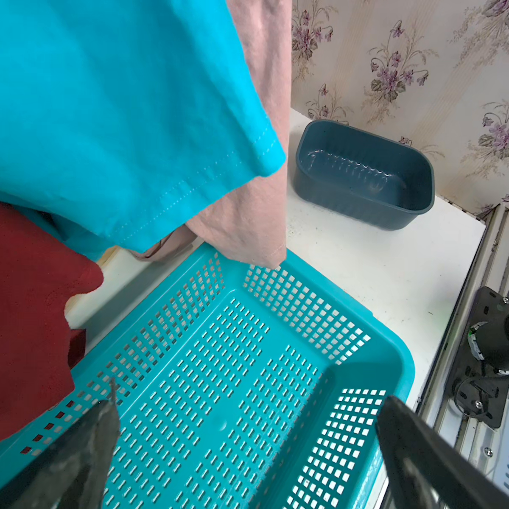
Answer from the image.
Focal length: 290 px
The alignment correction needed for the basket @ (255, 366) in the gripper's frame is 1 cm to the right and 21 cm down.
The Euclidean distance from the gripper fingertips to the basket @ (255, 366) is 30 cm.
